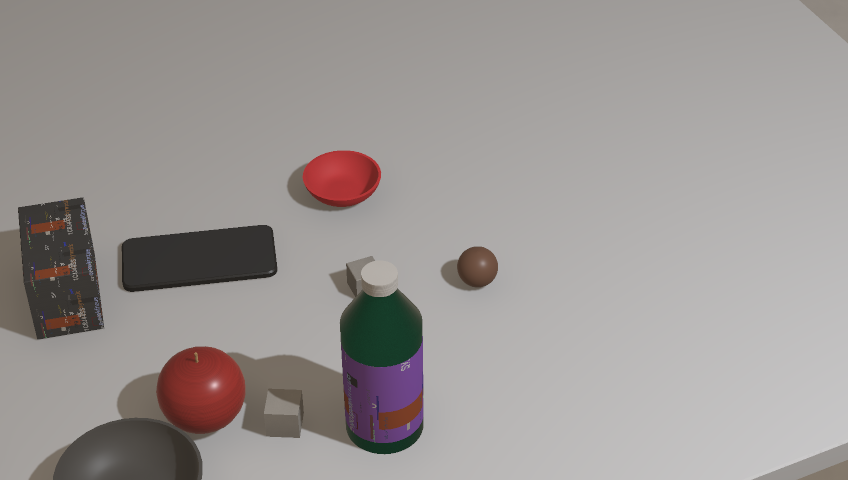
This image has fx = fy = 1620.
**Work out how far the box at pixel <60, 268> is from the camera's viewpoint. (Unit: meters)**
Relative to the camera, the box at pixel <60, 268> sits at a depth of 1.48 metres.

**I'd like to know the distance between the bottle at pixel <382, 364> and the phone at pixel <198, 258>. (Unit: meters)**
Between the bottle at pixel <382, 364> and the phone at pixel <198, 258>, the distance is 0.33 metres.

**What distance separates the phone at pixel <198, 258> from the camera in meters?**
Looking through the camera, the phone at pixel <198, 258> is about 1.59 metres away.

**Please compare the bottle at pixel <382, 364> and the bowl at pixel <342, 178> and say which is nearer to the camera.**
In the comparison between the bottle at pixel <382, 364> and the bowl at pixel <342, 178>, the closer to the camera is the bottle.

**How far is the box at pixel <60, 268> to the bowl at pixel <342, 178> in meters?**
The straight-line distance between the box at pixel <60, 268> and the bowl at pixel <342, 178> is 0.33 metres.

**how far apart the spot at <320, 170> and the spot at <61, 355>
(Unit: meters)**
Taking depth into account, the spot at <320, 170> and the spot at <61, 355> are 0.34 metres apart.

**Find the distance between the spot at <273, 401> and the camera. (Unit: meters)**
The depth of the spot at <273, 401> is 1.42 metres.

